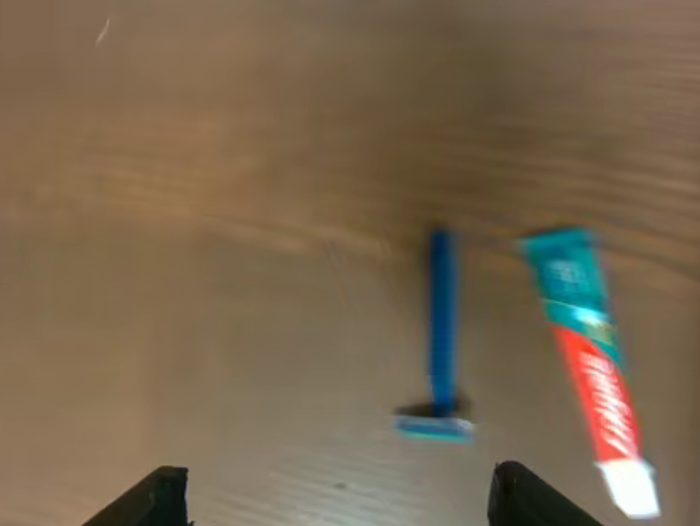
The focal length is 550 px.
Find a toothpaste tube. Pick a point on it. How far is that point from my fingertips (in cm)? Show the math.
Where the fingertips would meet: at (321, 494), depth ≈ 9.5 cm
Toothpaste tube: at (560, 250), depth ≈ 29.4 cm
Forward = object depth - fingertip depth = 29.4 - 9.5 = 19.9 cm
Right of the fingertips ≈ 12.7 cm
Down from the fingertips ≈ -6.2 cm
Total distance = √(forward² + right² + down²) = √(19.9² + 12.7² + (-6.2)²) = 24.4 cm
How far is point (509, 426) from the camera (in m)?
0.29
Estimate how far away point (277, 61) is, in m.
0.35
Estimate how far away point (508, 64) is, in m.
0.32
